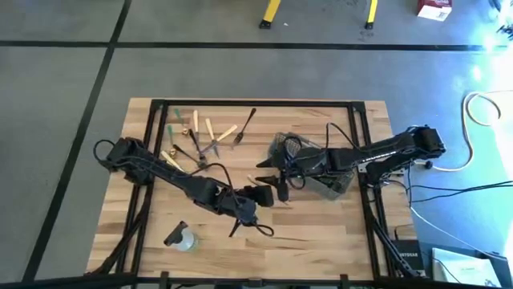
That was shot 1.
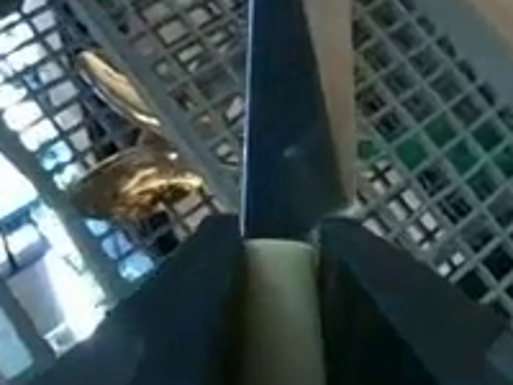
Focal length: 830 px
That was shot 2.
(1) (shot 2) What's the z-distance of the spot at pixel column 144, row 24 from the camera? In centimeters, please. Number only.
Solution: 27.9
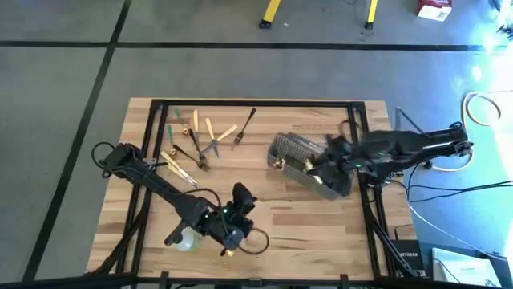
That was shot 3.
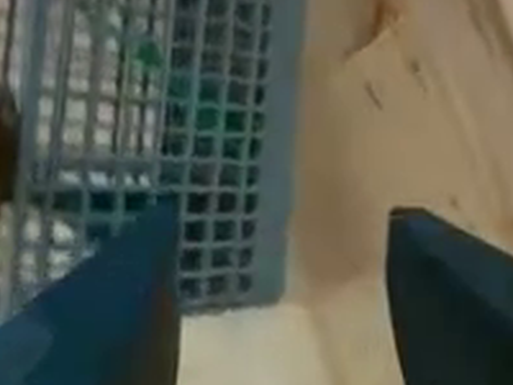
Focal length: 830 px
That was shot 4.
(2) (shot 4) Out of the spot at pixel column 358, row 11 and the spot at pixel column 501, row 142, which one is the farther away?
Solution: spot at pixel column 358, row 11
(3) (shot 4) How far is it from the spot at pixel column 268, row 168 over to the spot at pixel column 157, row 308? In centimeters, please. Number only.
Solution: 27.5
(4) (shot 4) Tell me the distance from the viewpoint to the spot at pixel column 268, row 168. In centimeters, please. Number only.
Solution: 36.4
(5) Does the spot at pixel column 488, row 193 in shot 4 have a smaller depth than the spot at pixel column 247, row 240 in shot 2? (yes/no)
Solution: No
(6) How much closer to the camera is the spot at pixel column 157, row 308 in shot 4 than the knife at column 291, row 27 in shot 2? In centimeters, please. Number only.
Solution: 3.3
